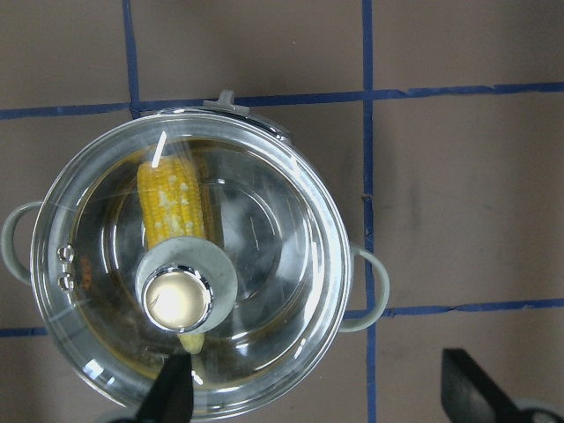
Point to the lid. 264,256
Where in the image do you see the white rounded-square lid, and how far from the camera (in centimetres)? Can't see any white rounded-square lid.
